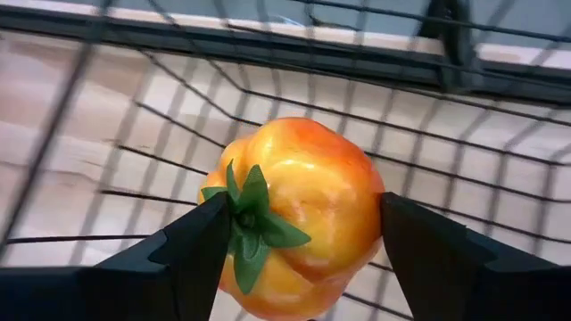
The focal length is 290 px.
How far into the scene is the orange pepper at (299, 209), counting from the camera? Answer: 9.4 centimetres.
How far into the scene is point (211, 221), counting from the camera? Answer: 8.1 centimetres.
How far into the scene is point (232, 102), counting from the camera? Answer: 24.6 centimetres.
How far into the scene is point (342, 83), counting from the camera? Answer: 22.8 centimetres.
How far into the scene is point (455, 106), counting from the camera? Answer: 20.9 centimetres.
